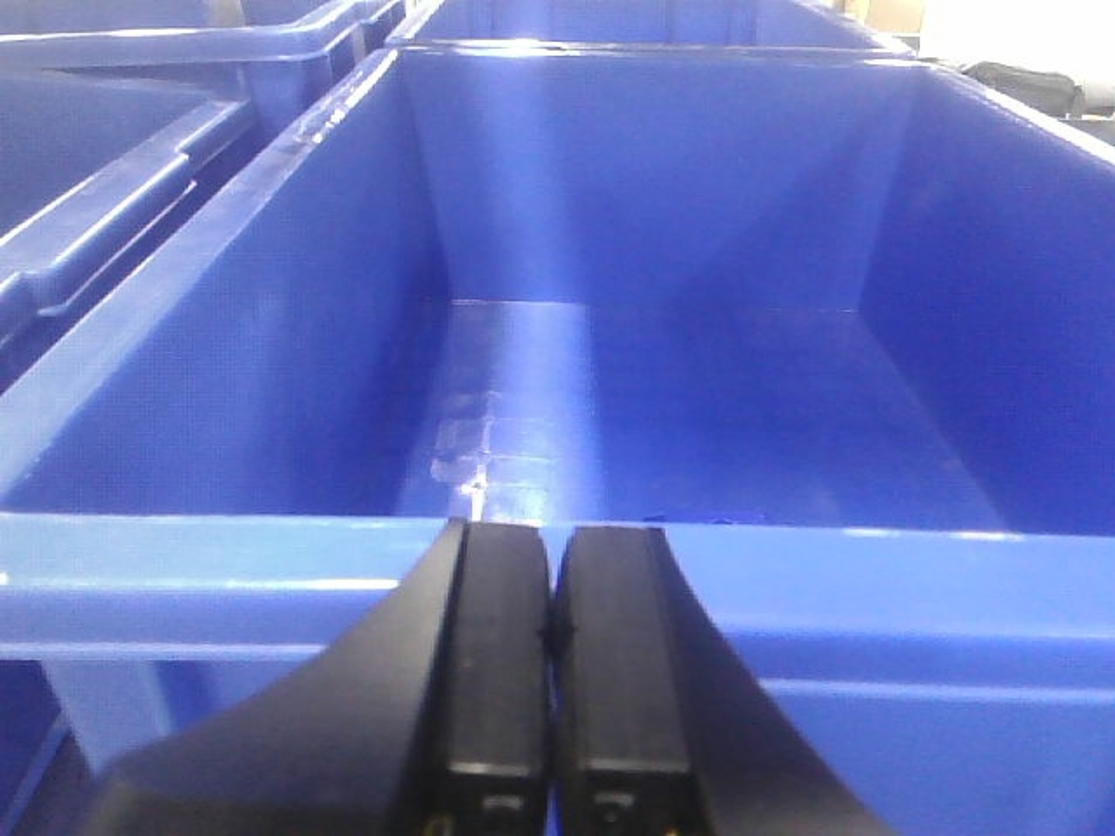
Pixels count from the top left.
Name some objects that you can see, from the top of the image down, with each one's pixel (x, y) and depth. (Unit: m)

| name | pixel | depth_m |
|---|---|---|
| blue plastic bin | [28, 291] | 0.245 |
| blue plastic bin | [840, 328] | 0.575 |

